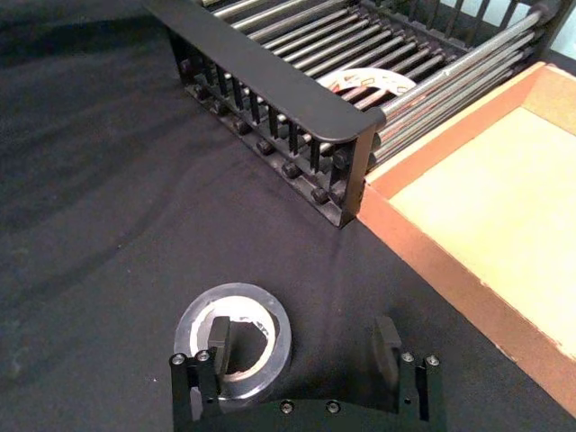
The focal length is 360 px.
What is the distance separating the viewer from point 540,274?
215 mm

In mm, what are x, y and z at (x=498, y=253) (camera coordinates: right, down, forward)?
(133, 20, 225)

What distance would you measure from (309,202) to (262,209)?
0.111 ft

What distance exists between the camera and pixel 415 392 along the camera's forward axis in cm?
14.2

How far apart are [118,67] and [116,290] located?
10.26 inches

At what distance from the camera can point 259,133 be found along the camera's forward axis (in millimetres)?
276

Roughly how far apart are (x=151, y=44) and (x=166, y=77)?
0.074m

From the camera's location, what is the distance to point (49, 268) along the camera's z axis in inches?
9.16

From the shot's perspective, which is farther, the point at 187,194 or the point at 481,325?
the point at 187,194

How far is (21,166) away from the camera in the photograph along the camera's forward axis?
11.37 inches

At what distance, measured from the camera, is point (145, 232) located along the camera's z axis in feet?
0.808

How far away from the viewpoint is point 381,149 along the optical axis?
220 mm

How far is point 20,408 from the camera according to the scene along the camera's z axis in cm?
18.5

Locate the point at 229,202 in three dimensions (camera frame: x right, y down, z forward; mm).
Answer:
(-44, -13, 258)

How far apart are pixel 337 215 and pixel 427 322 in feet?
0.283

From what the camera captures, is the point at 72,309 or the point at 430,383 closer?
the point at 430,383

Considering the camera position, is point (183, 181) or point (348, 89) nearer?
point (183, 181)
